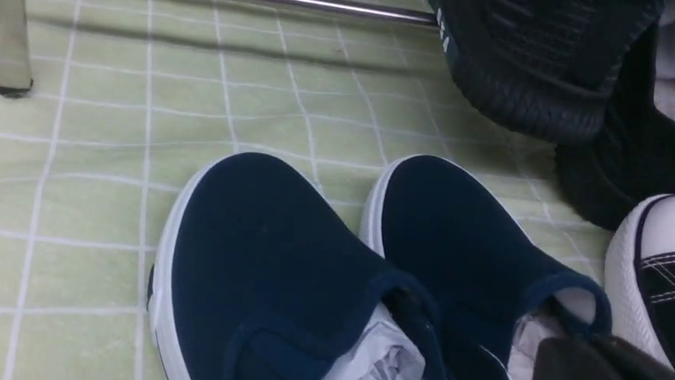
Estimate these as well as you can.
point x=270, y=74 observed depth - 479 mm
distance from camera to point x=121, y=280 - 308 mm
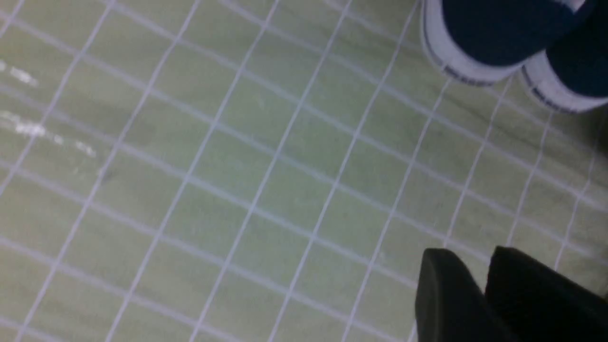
point x=361, y=248 observed depth - 312 mm
distance from camera to point x=299, y=304 - 299 mm
